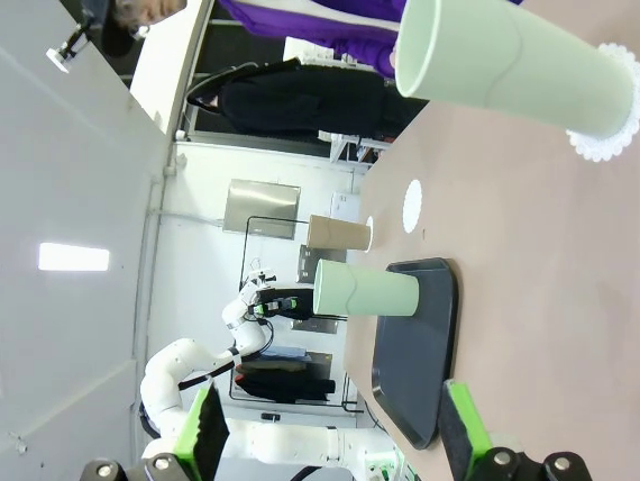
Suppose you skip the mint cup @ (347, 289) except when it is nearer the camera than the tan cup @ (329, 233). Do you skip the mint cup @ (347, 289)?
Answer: No.
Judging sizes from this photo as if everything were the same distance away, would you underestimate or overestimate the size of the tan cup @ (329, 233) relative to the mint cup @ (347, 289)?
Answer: Underestimate.
